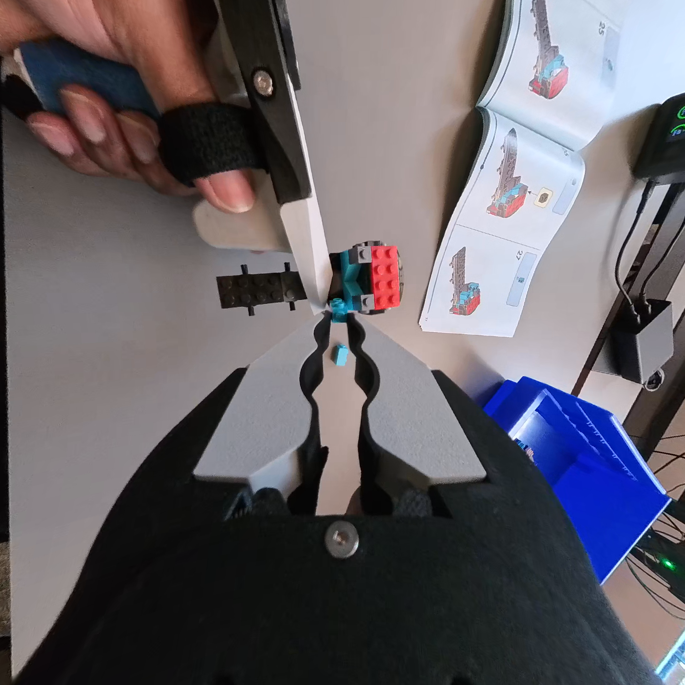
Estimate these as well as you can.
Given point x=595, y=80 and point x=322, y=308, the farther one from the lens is point x=595, y=80.
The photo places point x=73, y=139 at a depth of 12.3 centimetres.
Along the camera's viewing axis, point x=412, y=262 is 25.7 centimetres out.
